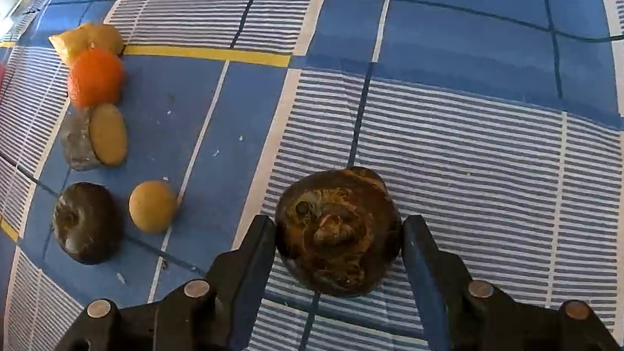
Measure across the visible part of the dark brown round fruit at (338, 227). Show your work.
True span ≈ 4.7 cm
Endpoints: (334, 169), (343, 297)
Span in pixels = sqrt((343 - 334)^2 + (297 - 169)^2) = 128 px
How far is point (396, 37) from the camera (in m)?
0.162
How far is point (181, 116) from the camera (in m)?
0.167
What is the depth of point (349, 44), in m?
0.165
